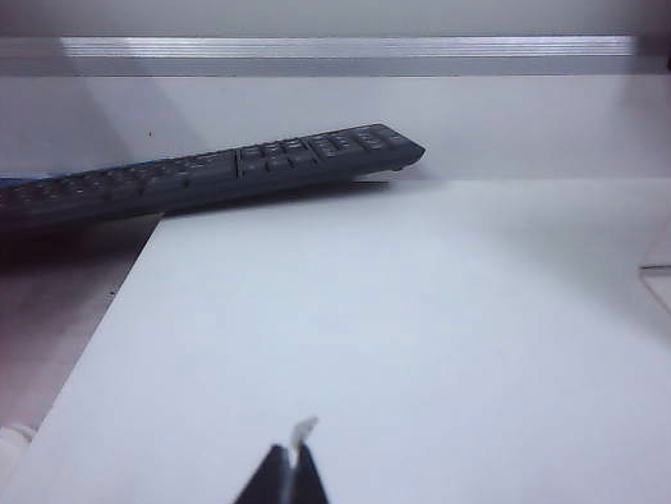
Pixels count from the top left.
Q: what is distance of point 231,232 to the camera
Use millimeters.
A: It's 425 millimeters away.
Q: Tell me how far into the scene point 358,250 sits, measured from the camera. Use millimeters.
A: Its depth is about 401 millimeters.
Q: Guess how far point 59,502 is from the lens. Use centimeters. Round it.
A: Maybe 23 centimeters.
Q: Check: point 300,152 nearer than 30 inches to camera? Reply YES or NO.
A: YES
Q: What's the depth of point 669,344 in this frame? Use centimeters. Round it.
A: 31 centimeters, roughly.
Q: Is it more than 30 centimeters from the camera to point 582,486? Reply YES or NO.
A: NO
